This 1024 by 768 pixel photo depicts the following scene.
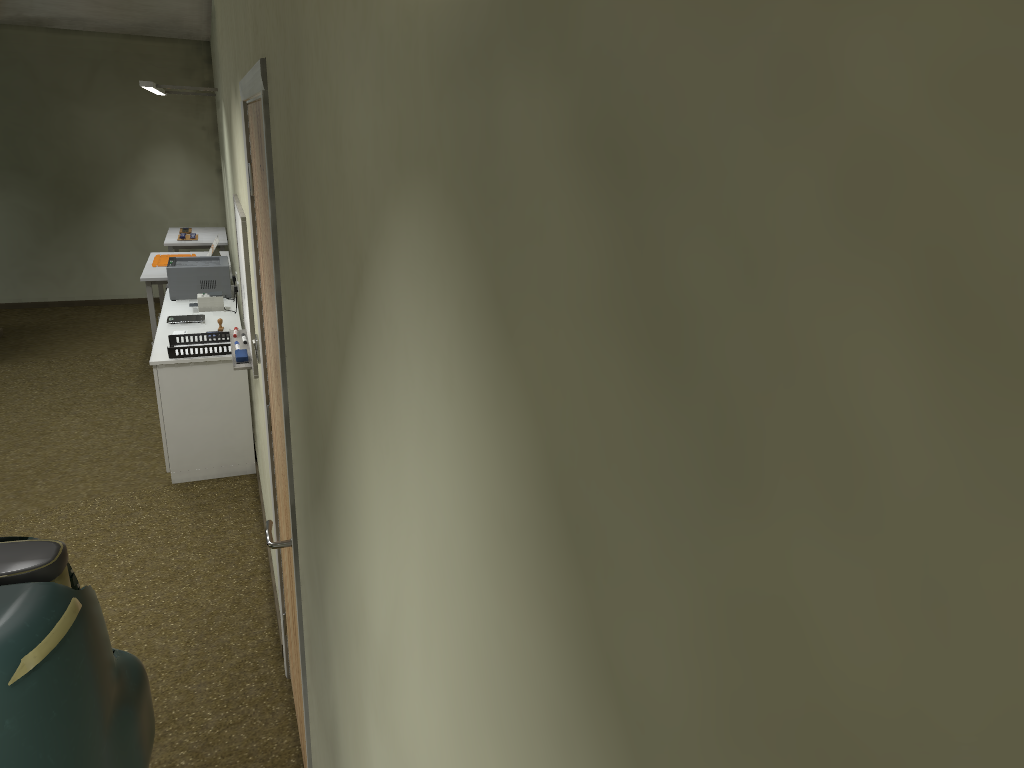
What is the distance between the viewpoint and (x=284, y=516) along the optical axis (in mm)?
2049

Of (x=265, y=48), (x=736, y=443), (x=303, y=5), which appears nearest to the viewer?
(x=736, y=443)

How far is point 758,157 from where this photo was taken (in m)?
0.143

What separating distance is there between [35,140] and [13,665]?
25.452ft

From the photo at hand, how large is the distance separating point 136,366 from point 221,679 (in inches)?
157.51

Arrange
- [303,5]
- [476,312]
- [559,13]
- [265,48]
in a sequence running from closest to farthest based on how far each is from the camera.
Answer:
[559,13] → [476,312] → [303,5] → [265,48]

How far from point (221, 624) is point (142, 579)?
0.538 metres

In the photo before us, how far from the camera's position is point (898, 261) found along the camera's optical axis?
4.56 inches

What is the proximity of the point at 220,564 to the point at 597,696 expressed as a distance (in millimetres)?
3435

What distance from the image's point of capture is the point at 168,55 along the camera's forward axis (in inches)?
281.62

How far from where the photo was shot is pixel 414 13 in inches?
14.21

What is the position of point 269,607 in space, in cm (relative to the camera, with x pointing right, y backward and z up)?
(-103.3, -301.4, -95.2)

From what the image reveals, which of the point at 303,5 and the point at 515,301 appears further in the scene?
the point at 303,5

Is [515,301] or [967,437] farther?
[515,301]

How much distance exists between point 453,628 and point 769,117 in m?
0.328

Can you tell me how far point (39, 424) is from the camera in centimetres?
467.1

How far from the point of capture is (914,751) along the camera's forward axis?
0.121 meters

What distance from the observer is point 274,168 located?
124.4 cm

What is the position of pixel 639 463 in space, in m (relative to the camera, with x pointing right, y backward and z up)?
(0.035, -0.196, -0.022)

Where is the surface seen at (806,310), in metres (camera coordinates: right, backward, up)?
(0.056, -0.135, 0.014)

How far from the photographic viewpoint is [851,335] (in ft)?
0.413

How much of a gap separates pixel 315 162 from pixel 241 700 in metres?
2.362

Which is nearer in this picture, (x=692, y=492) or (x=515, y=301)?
(x=692, y=492)
